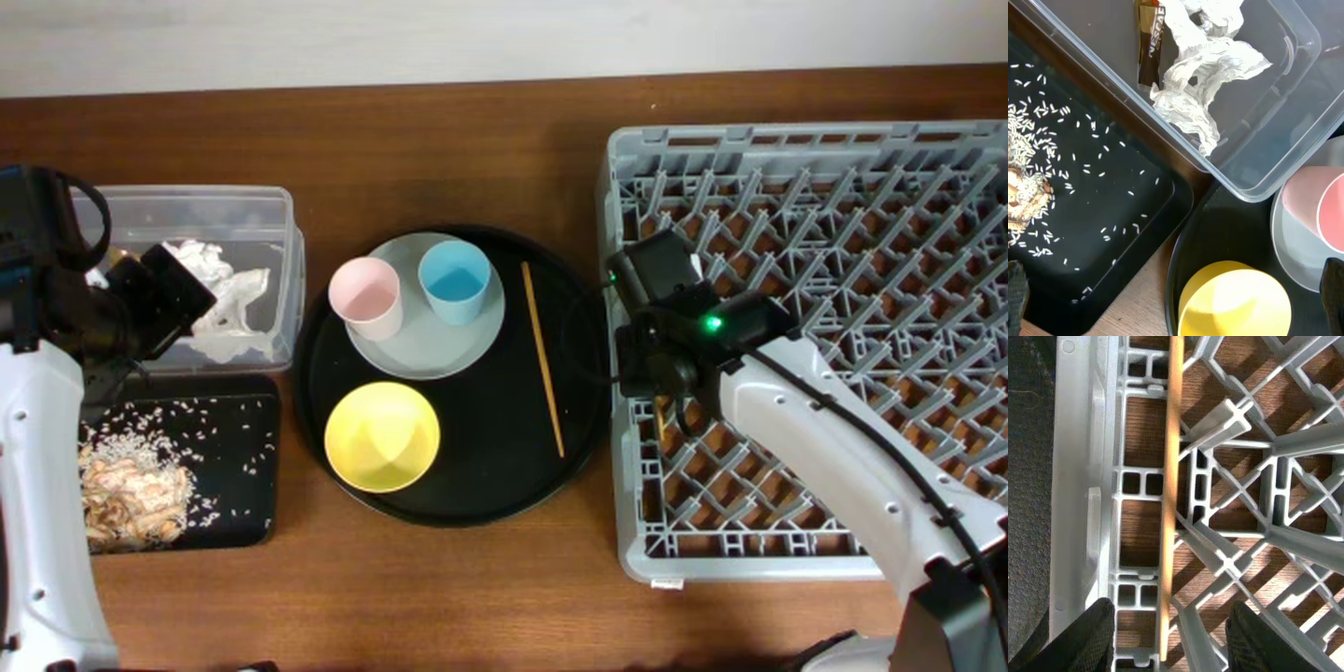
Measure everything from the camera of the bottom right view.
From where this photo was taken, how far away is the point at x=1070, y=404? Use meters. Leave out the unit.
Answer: 0.10
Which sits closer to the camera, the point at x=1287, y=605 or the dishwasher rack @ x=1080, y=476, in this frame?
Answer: dishwasher rack @ x=1080, y=476
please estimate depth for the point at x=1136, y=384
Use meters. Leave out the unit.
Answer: 0.18
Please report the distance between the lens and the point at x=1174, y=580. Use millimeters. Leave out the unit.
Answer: 195
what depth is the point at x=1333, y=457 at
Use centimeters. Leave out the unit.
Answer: 20
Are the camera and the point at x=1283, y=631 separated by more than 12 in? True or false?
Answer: false
